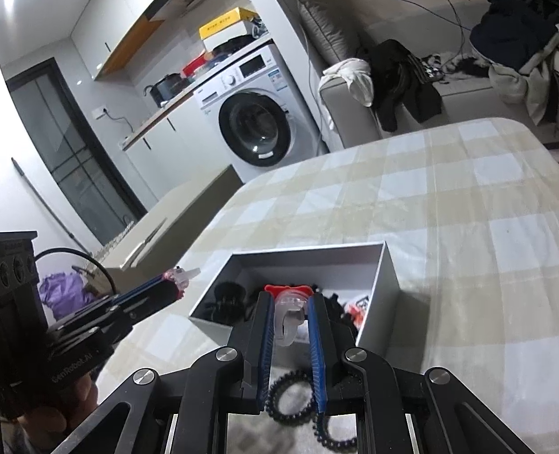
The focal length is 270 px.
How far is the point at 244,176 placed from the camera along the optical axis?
1.760 m

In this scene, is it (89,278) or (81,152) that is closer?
(89,278)

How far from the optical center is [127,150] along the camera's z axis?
2231 millimetres

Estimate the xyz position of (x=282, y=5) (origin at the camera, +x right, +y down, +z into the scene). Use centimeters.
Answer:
(0.1, -110.8, 104.3)

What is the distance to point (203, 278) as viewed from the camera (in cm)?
44.7

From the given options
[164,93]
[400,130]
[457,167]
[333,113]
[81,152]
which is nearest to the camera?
[457,167]

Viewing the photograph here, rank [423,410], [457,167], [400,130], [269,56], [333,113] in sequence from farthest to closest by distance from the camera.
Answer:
1. [269,56]
2. [333,113]
3. [400,130]
4. [457,167]
5. [423,410]

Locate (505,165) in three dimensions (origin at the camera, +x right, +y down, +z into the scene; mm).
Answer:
(316, -89, 282)

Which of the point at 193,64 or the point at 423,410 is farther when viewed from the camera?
the point at 193,64

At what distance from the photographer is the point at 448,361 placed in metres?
0.161

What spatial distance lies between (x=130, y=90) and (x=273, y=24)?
1.925 metres

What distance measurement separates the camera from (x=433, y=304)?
0.209 meters

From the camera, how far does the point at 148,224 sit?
2.528 feet

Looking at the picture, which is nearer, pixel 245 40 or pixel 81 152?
pixel 245 40

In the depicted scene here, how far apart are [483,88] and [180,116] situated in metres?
1.828

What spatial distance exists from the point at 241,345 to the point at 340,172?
0.465 metres

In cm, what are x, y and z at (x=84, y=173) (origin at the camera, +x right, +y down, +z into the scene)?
(-173.5, -47.5, 194.3)

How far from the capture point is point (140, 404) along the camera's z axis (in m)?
0.054

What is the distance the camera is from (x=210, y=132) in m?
1.752

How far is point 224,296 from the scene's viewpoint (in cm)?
25.6

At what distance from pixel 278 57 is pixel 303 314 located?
4.689 ft

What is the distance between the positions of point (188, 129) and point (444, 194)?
185.4 centimetres

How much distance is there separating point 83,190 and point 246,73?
1745 mm
